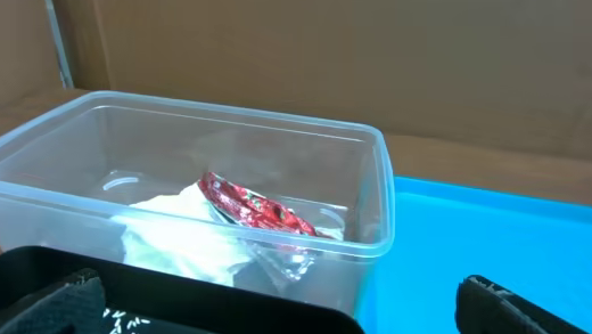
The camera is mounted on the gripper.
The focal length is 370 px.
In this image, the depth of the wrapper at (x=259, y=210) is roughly thirty-two centimetres.
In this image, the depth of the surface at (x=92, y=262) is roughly twenty-six centimetres.
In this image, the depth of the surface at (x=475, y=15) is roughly fifty centimetres.
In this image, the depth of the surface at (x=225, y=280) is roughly twenty-nine centimetres.
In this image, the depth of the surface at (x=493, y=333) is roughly eight centimetres.
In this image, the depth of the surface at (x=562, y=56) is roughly fifty-one centimetres.
